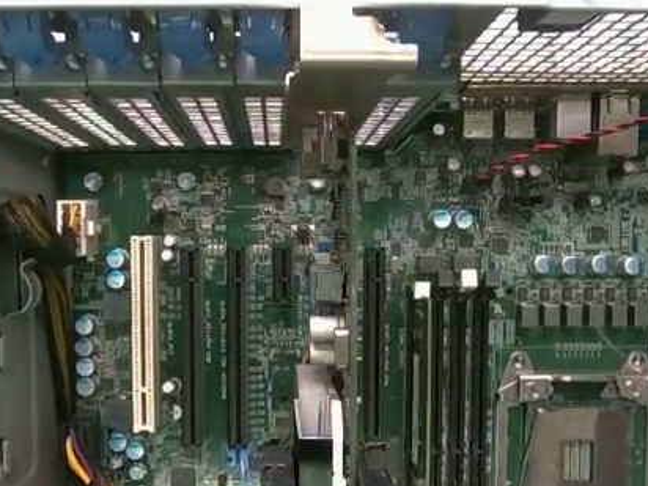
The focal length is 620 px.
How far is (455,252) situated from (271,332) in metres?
0.091

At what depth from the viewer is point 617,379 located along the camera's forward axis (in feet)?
0.933

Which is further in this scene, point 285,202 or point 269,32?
point 285,202

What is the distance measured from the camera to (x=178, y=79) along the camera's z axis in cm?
17.1

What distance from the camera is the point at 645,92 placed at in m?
0.261

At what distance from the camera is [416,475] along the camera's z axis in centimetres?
27.9

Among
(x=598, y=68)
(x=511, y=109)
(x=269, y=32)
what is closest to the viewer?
(x=269, y=32)

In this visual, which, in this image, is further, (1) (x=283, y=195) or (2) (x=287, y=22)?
(1) (x=283, y=195)

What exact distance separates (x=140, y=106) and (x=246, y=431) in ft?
0.494

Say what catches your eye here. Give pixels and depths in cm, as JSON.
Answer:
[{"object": "gpu", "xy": [321, 449], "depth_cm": 13.4}, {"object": "CPU socket", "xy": [573, 449], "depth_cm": 28.6}]

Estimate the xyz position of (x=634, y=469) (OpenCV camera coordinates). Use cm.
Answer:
(14.5, 10.6, 28.9)

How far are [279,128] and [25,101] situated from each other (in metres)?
0.089

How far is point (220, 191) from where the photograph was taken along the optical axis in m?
0.278

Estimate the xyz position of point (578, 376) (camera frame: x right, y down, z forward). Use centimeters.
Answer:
(11.4, 6.0, 28.0)

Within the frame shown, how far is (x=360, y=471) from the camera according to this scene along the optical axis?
0.441 ft

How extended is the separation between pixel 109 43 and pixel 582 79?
17.7cm

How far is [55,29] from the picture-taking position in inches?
6.37

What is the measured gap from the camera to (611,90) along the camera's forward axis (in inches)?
10.14
